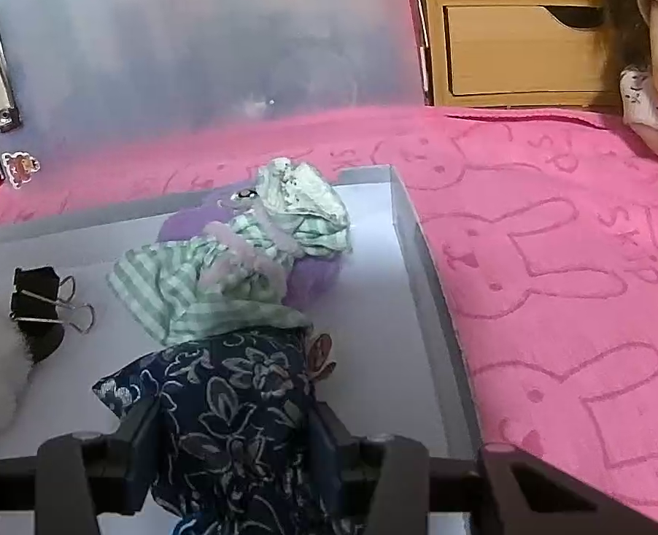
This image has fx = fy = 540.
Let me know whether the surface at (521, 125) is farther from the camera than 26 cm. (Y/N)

Y

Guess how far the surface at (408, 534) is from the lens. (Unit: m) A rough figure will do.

0.07 m

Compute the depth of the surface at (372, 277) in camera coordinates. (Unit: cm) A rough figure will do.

24 cm

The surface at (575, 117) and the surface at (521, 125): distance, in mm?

47 mm

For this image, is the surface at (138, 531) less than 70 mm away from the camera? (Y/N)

N

